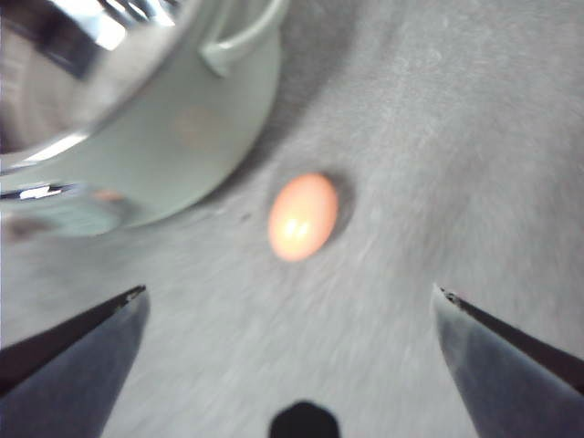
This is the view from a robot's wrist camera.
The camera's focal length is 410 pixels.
### Image-frame direction for moving the pot located at [182, 138] into line with the gripper: left or right?
right

### The egg doesn't move. Which direction in the frame, up or down, does the pot located at [182, 138] have to travel to reach it?
down

### With the pot located at [182, 138] as the goal, is the required motion of the egg to the left or to the right in the image?
left

